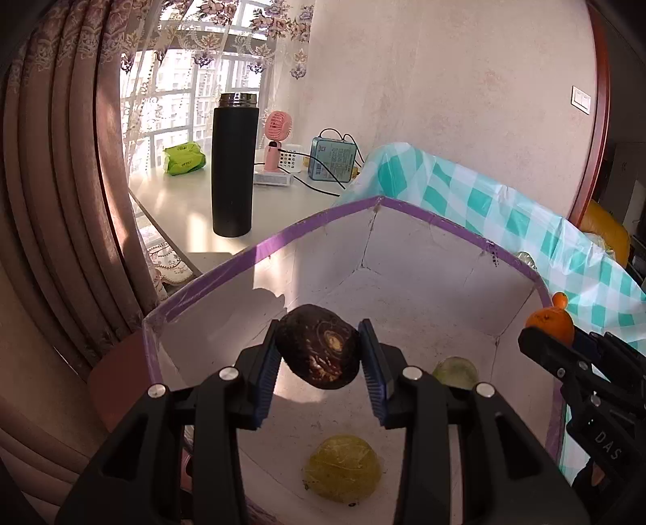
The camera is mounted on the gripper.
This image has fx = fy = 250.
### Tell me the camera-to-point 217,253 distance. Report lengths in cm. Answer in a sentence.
Its depth is about 33.2 cm.

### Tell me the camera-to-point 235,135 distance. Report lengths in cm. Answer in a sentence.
Its depth is about 28.6 cm.

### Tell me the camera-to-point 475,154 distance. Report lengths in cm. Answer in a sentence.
Its depth is about 75.0 cm.

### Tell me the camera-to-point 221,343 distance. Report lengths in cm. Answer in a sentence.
Its depth is about 18.6 cm.

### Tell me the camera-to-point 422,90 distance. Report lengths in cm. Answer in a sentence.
Its depth is about 75.5 cm.

